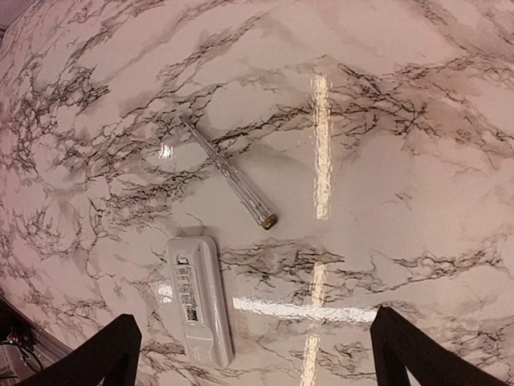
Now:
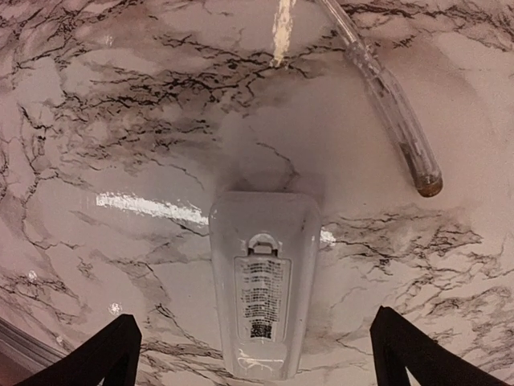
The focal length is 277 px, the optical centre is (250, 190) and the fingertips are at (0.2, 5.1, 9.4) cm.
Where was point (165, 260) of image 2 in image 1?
[155, 279]
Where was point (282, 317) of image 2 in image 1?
[199, 303]
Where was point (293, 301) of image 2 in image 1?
[203, 293]
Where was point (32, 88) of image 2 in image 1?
[95, 190]
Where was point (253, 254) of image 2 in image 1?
[179, 263]
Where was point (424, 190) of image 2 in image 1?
[263, 225]
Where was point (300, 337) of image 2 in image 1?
[220, 326]
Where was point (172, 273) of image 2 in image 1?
[158, 287]
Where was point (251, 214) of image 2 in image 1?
[179, 244]
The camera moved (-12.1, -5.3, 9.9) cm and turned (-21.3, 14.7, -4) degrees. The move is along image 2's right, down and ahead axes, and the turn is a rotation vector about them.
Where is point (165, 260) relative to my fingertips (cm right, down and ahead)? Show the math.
Match in image 1: (155, 279)
Lens distortion: too large to triangulate
Depth ≈ 14.7 cm
Right of the camera ≈ -4.7 cm
Down from the camera ≈ 3.9 cm
Offset = (right, down, depth) - fingertips = (-4.7, 3.9, 14.7) - (0.2, 5.1, 9.4) = (-4.9, -1.2, 5.3) cm
If I closed now, would that point be between the fingertips? no
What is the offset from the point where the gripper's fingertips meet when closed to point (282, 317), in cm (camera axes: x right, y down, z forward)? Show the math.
Match in image 1: (199, 303)
Lens distortion: noticeable, but triangulation still works here
Without the rotation = (199, 303) rotated by (21.3, -14.7, 4) degrees = (122, 192)
Parallax in x = 122 - 282 = -160 px
Pixels from centre = 122 - 250 = -128 px
Depth = (focal length * move right - pixels from centre * move ahead) / parallax = (277 * (-12.1) - (-128) * 9.9) / (-160) = (-3351.7 - (-1267.2)) / (-160) = -2084.5 / (-160) = 13.0 cm
Right of the camera ≈ 1.6 cm
Down from the camera ≈ 6.4 cm
Offset = (right, down, depth) - fingertips = (1.6, 6.4, 13.0) - (0.2, 5.1, 9.4) = (1.4, 1.3, 3.6) cm
If I closed now, would that point be between the fingertips? no
